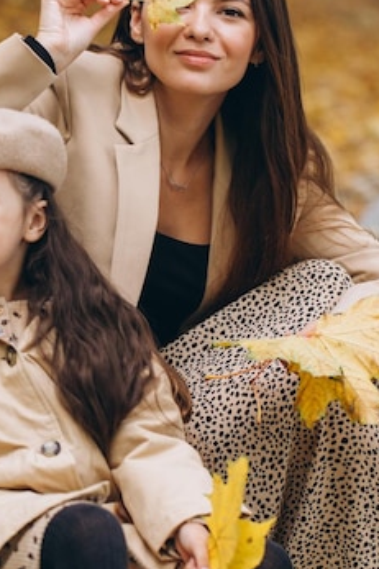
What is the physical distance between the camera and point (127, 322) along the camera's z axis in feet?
9.81

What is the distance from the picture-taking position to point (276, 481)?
10.6 ft

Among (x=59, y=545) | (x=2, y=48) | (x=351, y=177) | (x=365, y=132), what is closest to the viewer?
(x=59, y=545)

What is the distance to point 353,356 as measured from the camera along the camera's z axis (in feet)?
9.85

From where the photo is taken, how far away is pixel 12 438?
2.76 m

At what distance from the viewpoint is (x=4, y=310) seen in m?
2.90

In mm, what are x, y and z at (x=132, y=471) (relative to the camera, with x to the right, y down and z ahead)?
(-105, 343, 2804)

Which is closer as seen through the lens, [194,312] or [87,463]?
[87,463]

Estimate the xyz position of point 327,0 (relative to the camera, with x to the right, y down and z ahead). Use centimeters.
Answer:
(172, -354, 1947)

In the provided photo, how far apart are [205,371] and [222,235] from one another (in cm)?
37

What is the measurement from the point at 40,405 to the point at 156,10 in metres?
0.92

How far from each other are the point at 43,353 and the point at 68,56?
734mm

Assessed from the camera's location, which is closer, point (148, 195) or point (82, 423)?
point (82, 423)

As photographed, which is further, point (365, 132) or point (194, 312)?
point (365, 132)

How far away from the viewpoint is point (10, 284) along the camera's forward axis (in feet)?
9.70

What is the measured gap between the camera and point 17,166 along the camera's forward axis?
2.90m

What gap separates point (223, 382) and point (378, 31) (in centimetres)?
1581

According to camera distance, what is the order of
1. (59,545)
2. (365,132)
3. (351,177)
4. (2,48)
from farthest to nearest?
(365,132) > (351,177) > (2,48) > (59,545)

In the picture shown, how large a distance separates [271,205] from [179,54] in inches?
15.9

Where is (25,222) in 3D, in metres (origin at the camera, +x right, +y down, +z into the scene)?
(-0.31, -0.12, 2.93)

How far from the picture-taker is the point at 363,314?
123 inches

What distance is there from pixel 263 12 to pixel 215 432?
3.05 ft

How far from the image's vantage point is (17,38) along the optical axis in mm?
3097
